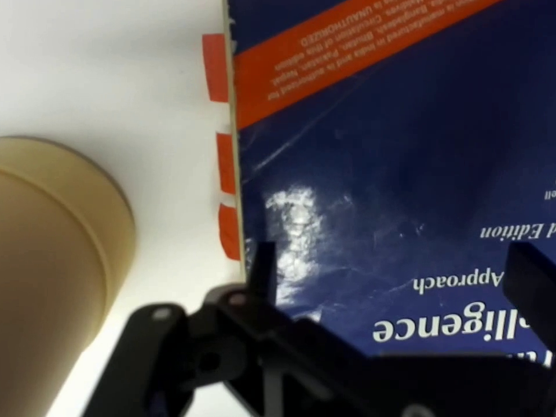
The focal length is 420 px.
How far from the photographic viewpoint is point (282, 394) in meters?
0.100

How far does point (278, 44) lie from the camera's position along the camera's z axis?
0.493ft

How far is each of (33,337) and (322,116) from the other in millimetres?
117

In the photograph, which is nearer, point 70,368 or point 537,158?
point 70,368

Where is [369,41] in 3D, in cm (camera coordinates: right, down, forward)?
(3.3, -6.1, 15.3)

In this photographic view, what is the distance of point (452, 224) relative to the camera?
180 millimetres

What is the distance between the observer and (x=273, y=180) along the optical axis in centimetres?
16.7

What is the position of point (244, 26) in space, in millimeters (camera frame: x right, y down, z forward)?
(-11, -63, 147)

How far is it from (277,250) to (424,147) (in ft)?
0.240

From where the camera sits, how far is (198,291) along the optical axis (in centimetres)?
22.8

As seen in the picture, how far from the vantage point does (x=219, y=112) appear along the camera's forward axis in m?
0.197

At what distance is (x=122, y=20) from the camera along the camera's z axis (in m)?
0.183

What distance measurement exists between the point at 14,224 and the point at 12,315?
0.111 feet

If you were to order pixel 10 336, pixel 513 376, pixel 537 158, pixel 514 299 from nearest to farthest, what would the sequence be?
pixel 513 376 → pixel 10 336 → pixel 514 299 → pixel 537 158

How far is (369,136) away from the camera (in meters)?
0.164

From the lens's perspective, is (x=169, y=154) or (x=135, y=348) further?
(x=169, y=154)

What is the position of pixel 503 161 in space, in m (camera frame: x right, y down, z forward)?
(0.095, -0.020, 0.172)

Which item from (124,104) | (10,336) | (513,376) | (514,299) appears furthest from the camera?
(124,104)

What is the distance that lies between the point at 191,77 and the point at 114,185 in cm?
6.3

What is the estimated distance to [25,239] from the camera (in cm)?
13.9

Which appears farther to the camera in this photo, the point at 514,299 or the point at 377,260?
the point at 377,260

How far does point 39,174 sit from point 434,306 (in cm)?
17.3

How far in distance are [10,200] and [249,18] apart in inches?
3.95
